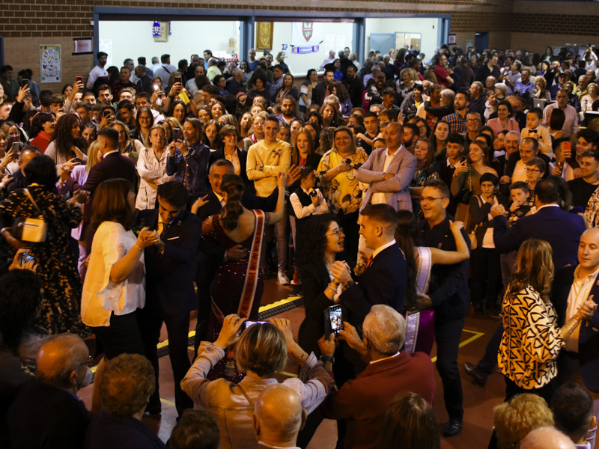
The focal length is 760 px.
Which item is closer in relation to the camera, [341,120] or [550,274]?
[550,274]

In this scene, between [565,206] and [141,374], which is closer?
[141,374]

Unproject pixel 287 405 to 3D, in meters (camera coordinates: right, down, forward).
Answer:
(-0.05, 0.78, 3.28)

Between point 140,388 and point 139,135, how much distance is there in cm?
720

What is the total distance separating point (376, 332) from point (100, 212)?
7.45 ft

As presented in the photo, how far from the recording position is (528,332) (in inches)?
179

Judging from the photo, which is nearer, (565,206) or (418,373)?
(418,373)

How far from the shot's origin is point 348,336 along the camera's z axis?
418cm

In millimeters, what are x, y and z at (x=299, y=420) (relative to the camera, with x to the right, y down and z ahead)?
(-1, 868, 3339)

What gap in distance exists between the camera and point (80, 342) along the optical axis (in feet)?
12.4

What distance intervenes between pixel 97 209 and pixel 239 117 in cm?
721

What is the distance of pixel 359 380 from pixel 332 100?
25.1 ft

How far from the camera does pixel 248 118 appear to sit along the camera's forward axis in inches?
401

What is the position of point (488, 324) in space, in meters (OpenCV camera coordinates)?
(1.97, 1.04, 7.79)

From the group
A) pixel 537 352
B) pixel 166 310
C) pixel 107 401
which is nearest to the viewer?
pixel 107 401

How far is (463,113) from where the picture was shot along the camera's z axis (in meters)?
11.3

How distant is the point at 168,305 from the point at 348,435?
6.60 ft

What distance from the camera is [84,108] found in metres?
10.1

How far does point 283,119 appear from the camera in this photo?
10.7 metres

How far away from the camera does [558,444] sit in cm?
295

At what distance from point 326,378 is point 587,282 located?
2031 millimetres

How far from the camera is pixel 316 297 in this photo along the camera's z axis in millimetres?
4826

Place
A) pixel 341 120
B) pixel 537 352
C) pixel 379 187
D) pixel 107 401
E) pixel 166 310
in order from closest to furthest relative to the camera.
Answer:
pixel 107 401 < pixel 537 352 < pixel 166 310 < pixel 379 187 < pixel 341 120
